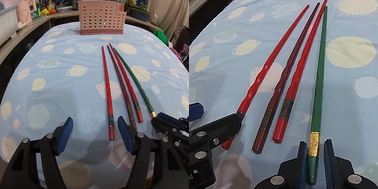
<question>The green chopstick at [319, 84] is how far from the spot at [228, 187]?
Options: 43.8 cm | 6.8 cm | 23.6 cm | 12.7 cm</question>
<answer>12.7 cm</answer>
<question>From this vantage point, how far off is the spot at [228, 187]?
Options: 20.3 cm | 13.4 cm</question>
<answer>13.4 cm</answer>
<question>What's the camera's distance to the green chopstick at [319, 84]?
Options: 9.7 cm | 15.6 cm</question>
<answer>15.6 cm</answer>
<question>So how far away from us is the spot at [225, 113] in this picture?
Options: 18.4 cm | 9.9 cm</question>
<answer>18.4 cm</answer>
<question>How far apart, point to point, are the spot at [270, 117] and the spot at [244, 158]?
Options: 8.9 cm | 2.2 cm | 4.4 cm</question>
<answer>4.4 cm</answer>
